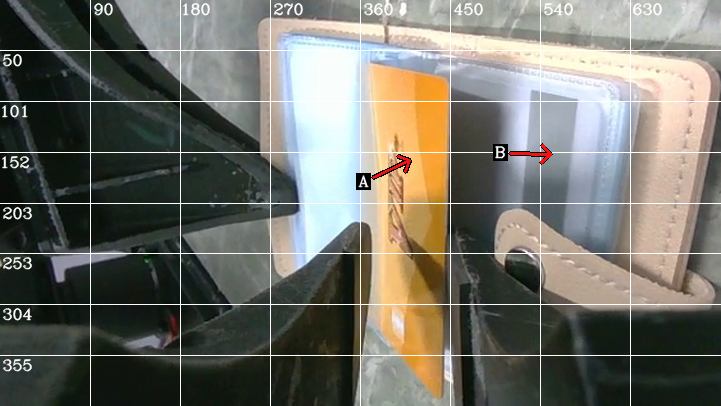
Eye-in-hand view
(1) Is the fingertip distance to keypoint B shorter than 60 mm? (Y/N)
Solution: Y.
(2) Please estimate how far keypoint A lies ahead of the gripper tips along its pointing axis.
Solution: 14 mm.
